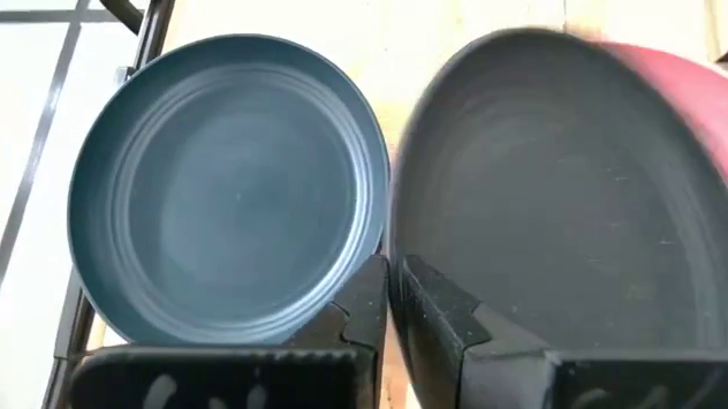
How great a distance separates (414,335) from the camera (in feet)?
0.281

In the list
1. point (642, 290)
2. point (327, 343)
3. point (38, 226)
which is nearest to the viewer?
point (327, 343)

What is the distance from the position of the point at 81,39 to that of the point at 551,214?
172.7 cm

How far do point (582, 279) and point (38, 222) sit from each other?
1.528 metres

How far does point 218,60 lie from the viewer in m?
0.232

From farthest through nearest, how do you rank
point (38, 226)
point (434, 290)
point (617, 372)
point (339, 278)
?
point (38, 226)
point (339, 278)
point (434, 290)
point (617, 372)

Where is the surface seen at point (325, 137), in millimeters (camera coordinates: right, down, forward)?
(-23, -41, 228)

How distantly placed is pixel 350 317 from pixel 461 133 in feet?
0.264

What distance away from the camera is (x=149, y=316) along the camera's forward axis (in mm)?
217

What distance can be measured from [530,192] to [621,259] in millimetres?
40

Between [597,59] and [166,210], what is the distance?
0.248m

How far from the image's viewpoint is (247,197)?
0.776 feet

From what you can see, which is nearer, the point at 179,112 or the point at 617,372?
the point at 617,372

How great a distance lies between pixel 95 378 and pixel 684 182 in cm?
18.4

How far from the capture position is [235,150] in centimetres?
24.6

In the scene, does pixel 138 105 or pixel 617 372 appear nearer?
pixel 617 372

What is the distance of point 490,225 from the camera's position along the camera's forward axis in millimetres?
116

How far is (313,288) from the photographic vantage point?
0.211m

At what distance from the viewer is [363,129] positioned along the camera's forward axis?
0.704ft

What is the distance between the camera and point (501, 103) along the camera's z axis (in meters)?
0.134

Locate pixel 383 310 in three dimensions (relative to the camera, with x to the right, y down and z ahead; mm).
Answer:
(4, 21, 74)

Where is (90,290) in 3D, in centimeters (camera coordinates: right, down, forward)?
(-15.7, 5.0, 21.2)

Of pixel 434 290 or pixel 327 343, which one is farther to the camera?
pixel 434 290
